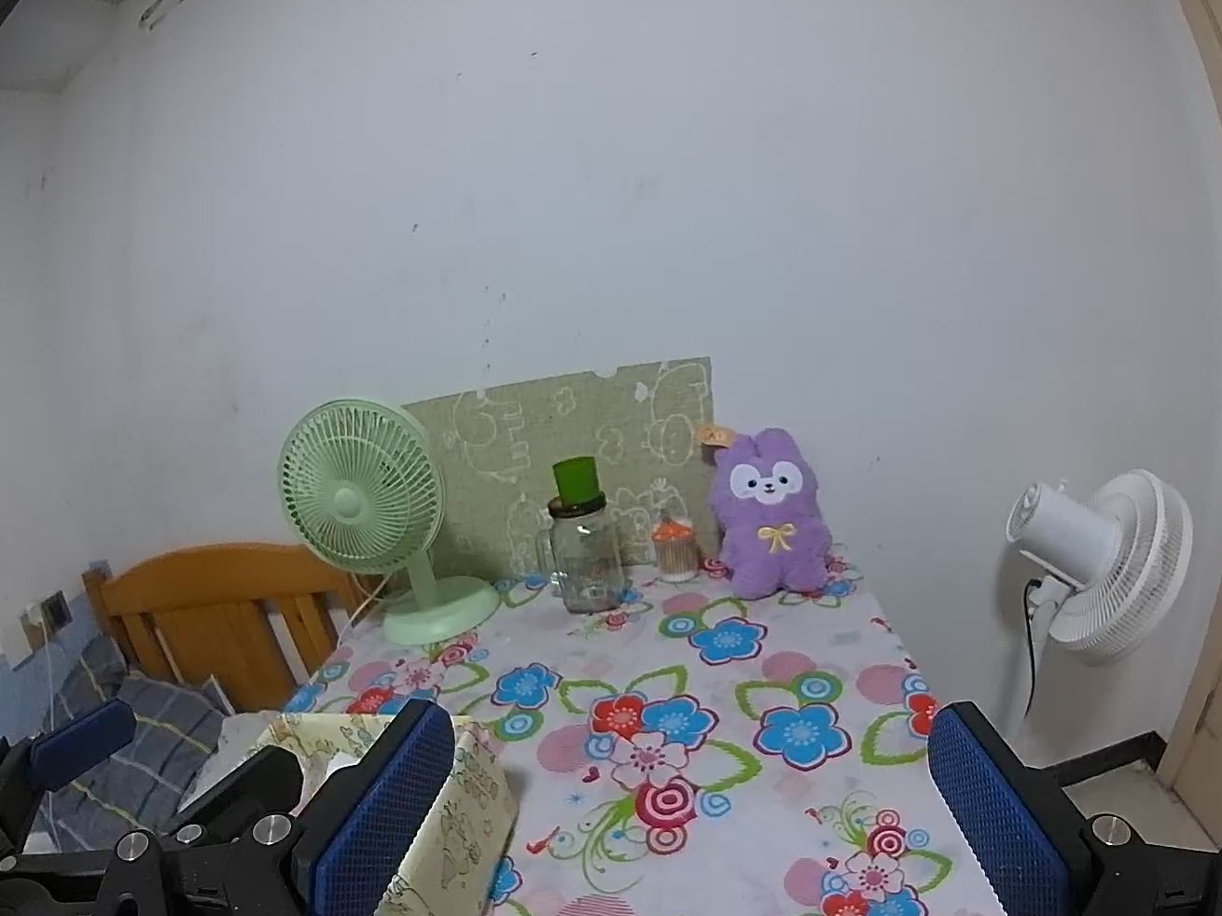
If a person has spotted the purple plush, is looking leftward in the picture the right advice for finding the green desk fan at pixel x=359, y=478? -> Yes
Suppose the robot wants the green desk fan at pixel x=359, y=478 to leave its view as fast as possible. Should it rotate the camera right or left? -> Right
Starting above the purple plush, does the gripper need to move left in the image to reach the white fan at pixel x=1116, y=553? -> No
To reach the white fan at pixel x=1116, y=553 from the image centre, should the gripper move towards or away from the image's right edge? -> Towards
